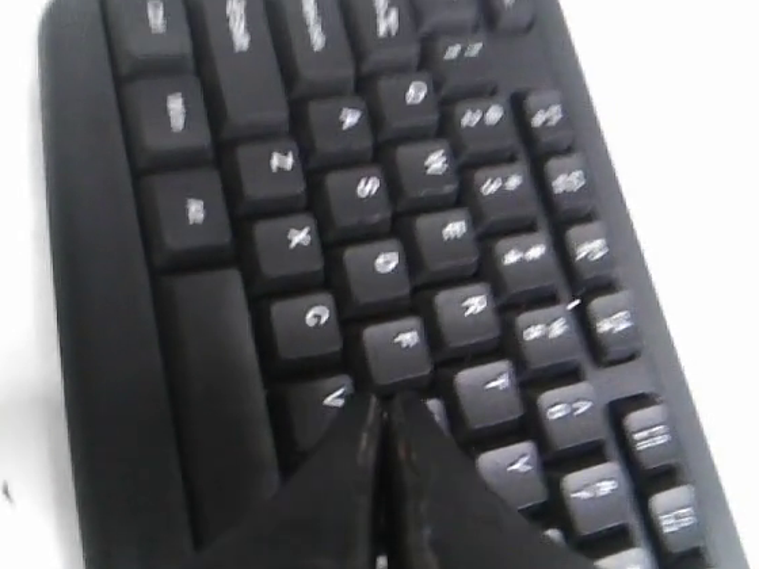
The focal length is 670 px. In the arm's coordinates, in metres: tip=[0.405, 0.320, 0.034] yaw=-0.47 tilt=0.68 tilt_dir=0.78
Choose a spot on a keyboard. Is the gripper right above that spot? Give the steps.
Keyboard: at (320, 195)
Where the gripper would land: (351, 477)
Gap right in the picture: about -0.009 m
Gap up in the picture: about 0.064 m
Picture right, in the arm's axes = (cos(yaw), sin(yaw)) = (cos(-0.47), sin(-0.47)) = (0.892, -0.453)
Picture up, in the arm's axes = (-sin(yaw), cos(yaw)) = (0.453, 0.892)
Move = gap right * picture right + gap up * picture up = -0.009 * (0.892, -0.453) + 0.064 * (0.453, 0.892) = (0.021, 0.061) m
New position = tip + move = (0.405, 0.320) + (0.021, 0.061) = (0.426, 0.381) m
Length of the move = sqrt(0.021^2 + 0.061^2) = 0.065 m
Lined up (within 0.02 m)? 0.065 >= 0.02, so no
